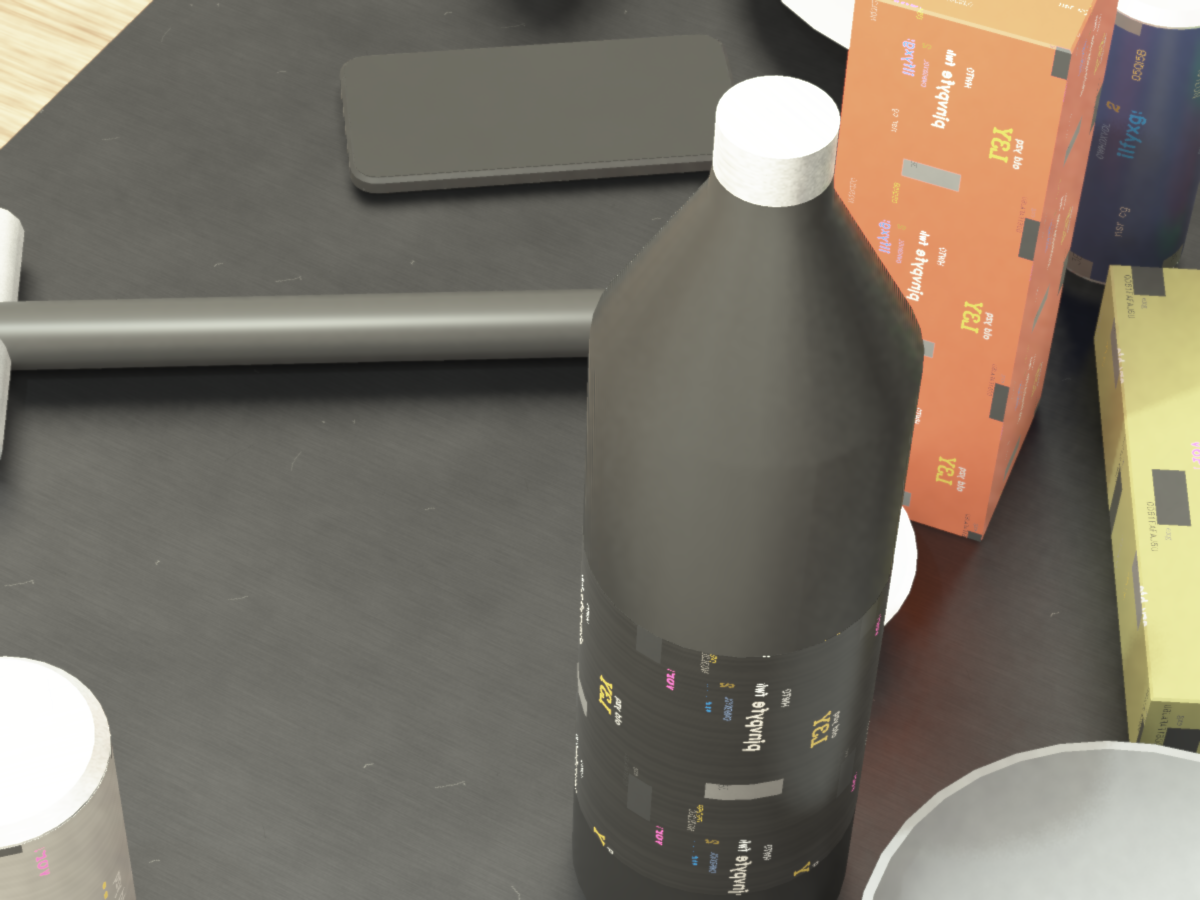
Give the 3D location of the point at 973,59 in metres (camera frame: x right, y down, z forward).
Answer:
(0.112, -0.117, 0.901)

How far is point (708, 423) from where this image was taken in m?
0.757

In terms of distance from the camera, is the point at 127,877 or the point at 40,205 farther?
the point at 40,205

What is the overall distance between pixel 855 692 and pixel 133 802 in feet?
0.830

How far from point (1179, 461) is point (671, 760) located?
25.8 centimetres

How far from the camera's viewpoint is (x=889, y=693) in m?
1.005

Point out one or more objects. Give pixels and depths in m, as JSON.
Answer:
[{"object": "bottle", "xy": [739, 524], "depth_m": 0.776}]

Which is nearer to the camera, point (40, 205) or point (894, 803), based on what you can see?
point (894, 803)

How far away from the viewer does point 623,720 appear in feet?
2.817

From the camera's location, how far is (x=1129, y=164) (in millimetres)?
1088

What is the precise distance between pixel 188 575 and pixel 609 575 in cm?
25.4

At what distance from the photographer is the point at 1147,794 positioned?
3.077 ft

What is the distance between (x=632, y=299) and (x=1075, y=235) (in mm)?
395

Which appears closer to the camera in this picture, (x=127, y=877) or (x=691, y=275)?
(x=691, y=275)

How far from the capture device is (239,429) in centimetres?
107.7

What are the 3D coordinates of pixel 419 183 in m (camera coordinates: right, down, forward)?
(-0.070, -0.103, 1.159)

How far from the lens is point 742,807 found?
86.8 cm

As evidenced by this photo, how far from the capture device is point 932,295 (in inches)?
38.41
